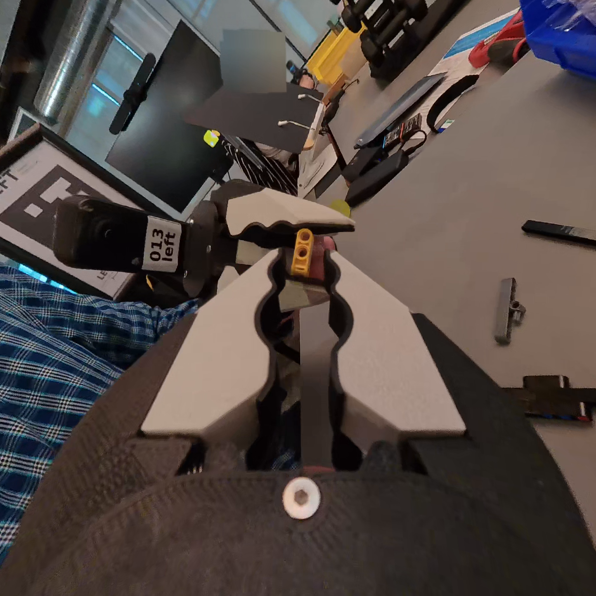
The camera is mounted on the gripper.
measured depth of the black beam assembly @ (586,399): 168 millimeters
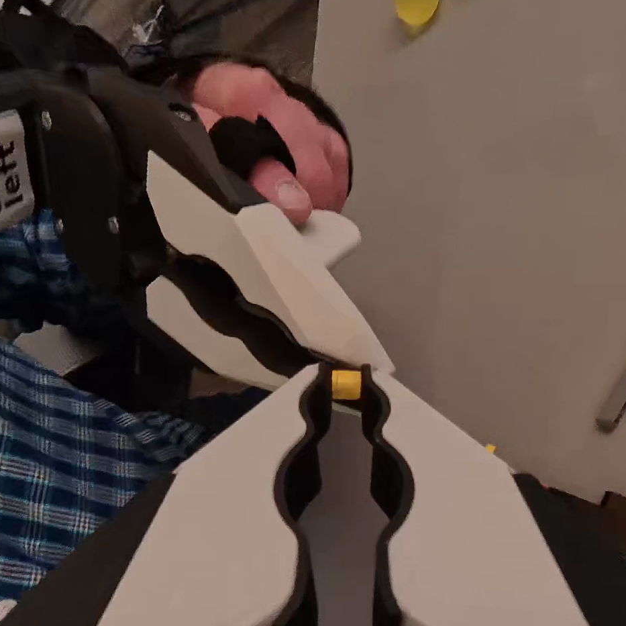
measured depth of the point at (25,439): 286 millimeters
